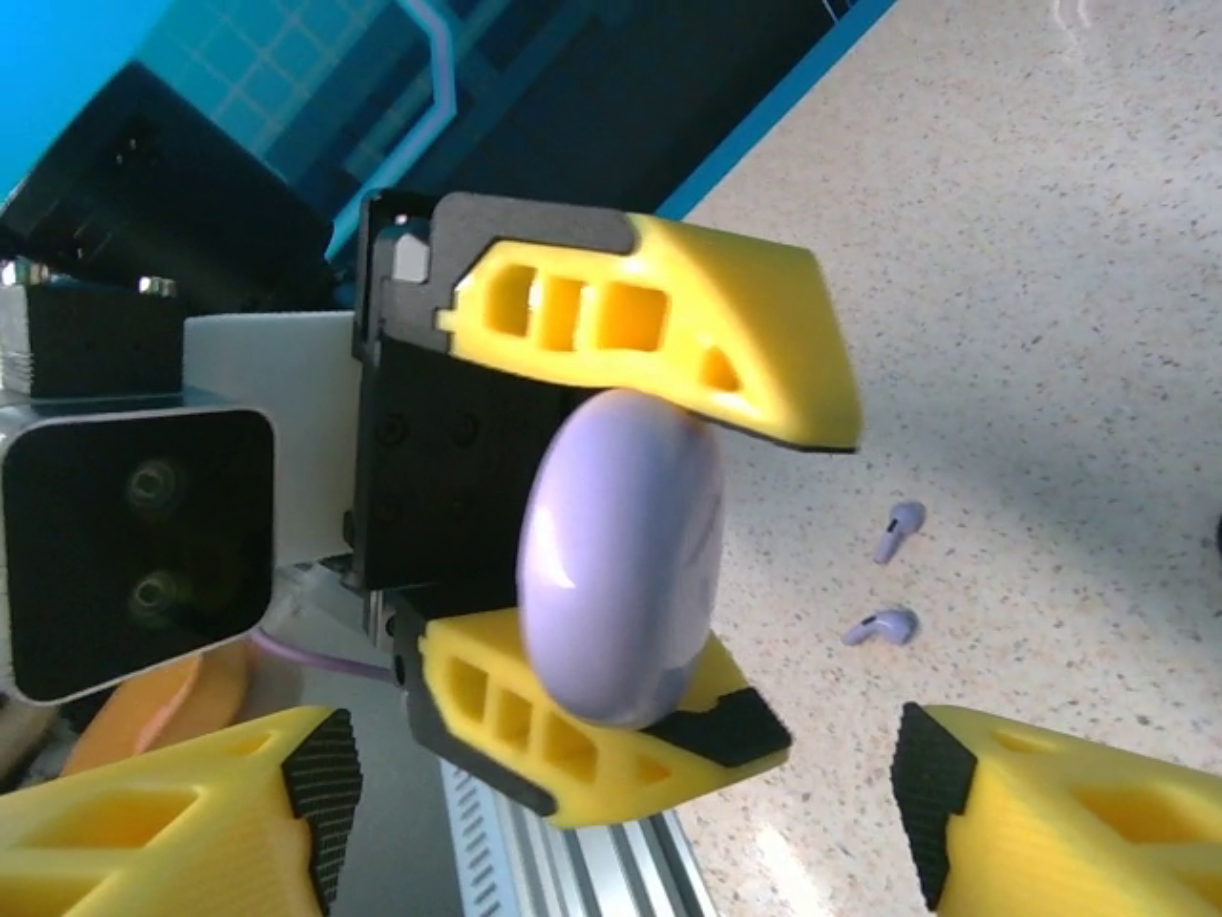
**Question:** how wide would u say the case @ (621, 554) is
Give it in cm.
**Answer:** 3 centimetres

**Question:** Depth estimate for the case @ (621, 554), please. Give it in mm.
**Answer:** 89 millimetres

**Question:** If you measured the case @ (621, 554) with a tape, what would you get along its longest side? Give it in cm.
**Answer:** 4 centimetres

